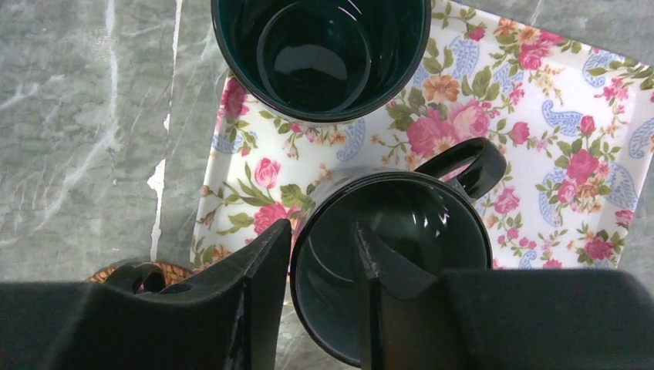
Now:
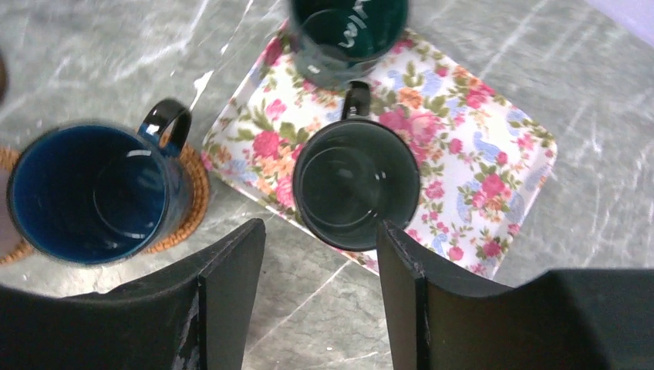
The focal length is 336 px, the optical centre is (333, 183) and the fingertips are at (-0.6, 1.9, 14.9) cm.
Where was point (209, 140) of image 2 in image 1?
[197, 250]
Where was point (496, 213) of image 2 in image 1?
[593, 199]
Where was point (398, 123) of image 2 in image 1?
[435, 131]
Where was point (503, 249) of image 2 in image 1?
[617, 247]
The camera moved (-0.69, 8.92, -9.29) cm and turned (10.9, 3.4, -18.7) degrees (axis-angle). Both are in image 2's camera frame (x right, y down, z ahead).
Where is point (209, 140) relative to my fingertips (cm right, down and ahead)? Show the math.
Match in image 1: (197, 250)
Lens distortion: small
Corrected for the turn = (197, 250) rotated by (-10.9, -3.4, 18.7) degrees = (140, 266)
Disparity in y = 266 - 140 = 126 px
Pixels from centre = 266 - 183 = 83 px
Depth = (focal length · move down - pixels from centre · move ahead) / disparity = (336 · 8.92 - 83 · (-9.29)) / 126 = (2997.12 - (-771.07)) / 126 = 3768.19 / 126 = 29.9 cm
Right of the camera = (x - centre x) · depth / focal length = (209 - 333) · 29.9 / 336 = -11.0 cm
Down from the camera = (y - centre y) · depth / focal length = (140 - 183) · 29.9 / 336 = -3.8 cm
Offset = (right, down, depth) - fingertips = (-11.0, -3.8, 29.9) - (-0.6, 1.9, 14.9) = (-10.4, -5.7, 15.0) cm
Is that point where the fingertips would close? no
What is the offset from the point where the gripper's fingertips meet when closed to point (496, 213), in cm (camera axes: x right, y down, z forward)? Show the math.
Match in image 1: (593, 199)
Lens distortion: small
Corrected for the turn = (593, 199) rotated by (-10.9, -3.4, 18.7) degrees = (546, 343)
Disparity in y = 343 - 213 = 130 px
Pixels from centre = 343 - 183 = 160 px
Depth = (focal length · move down - pixels from centre · move ahead) / disparity = (336 · 8.92 - 160 · (-9.29)) / 130 = (2997.12 - (-1486.4)) / 130 = 4483.52 / 130 = 34.5 cm
Right of the camera ≈ 16.9 cm
Down from the camera ≈ 3.1 cm
Offset = (right, down, depth) - fingertips = (16.9, 3.1, 34.5) - (-0.6, 1.9, 14.9) = (17.5, 1.2, 19.6) cm
Is that point where the fingertips would close? no
